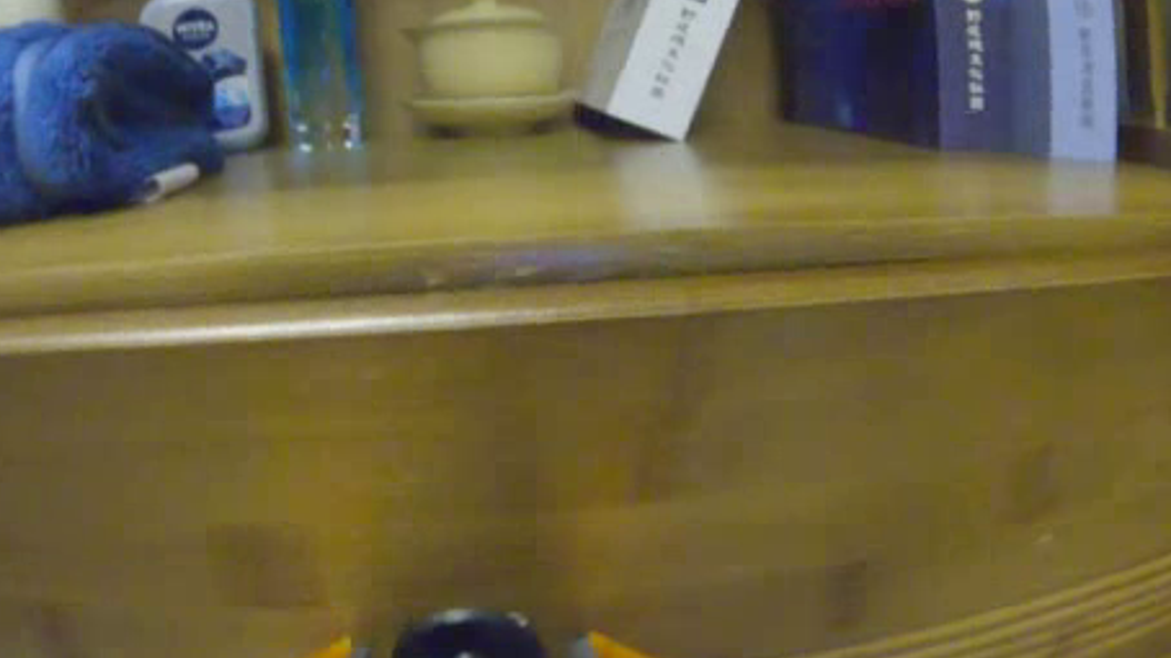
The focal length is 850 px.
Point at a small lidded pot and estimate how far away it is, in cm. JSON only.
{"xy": [486, 52], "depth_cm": 34.9}
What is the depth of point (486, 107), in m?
0.358
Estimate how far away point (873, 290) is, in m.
0.142
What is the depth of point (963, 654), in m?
0.160
